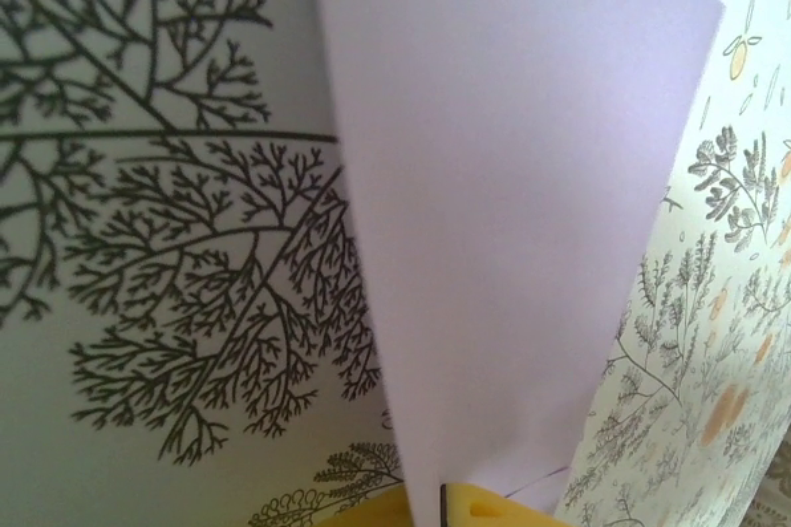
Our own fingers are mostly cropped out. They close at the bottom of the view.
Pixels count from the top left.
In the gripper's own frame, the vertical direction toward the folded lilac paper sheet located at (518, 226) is up.
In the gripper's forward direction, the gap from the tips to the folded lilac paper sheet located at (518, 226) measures 2.7 cm.
